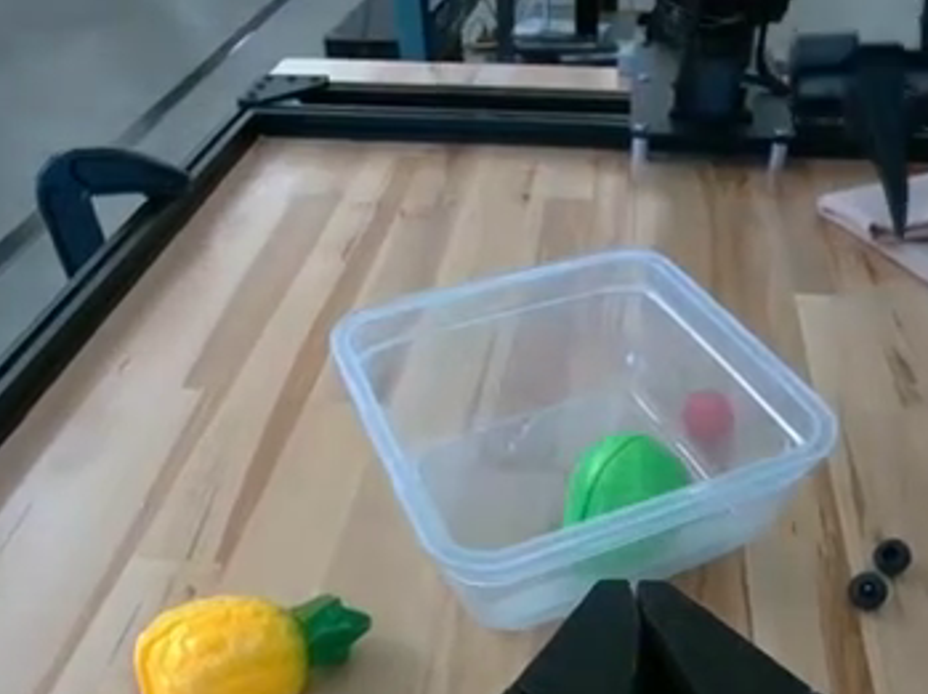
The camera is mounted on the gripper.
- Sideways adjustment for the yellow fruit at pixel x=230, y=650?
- Close to 4.9 in left.
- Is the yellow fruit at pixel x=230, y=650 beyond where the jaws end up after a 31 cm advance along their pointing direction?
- No
